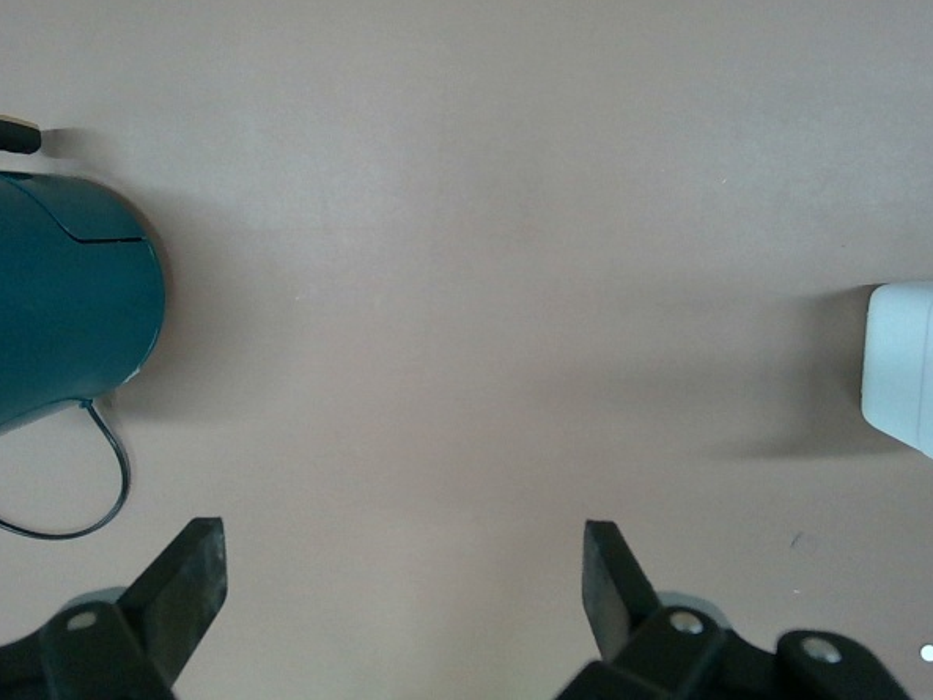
### The big dark teal cylinder located at [47, 271], left of the hand or right of it?
Left

### please estimate depth for the big dark teal cylinder located at [47, 271]
I need it in inches.
18.7 in

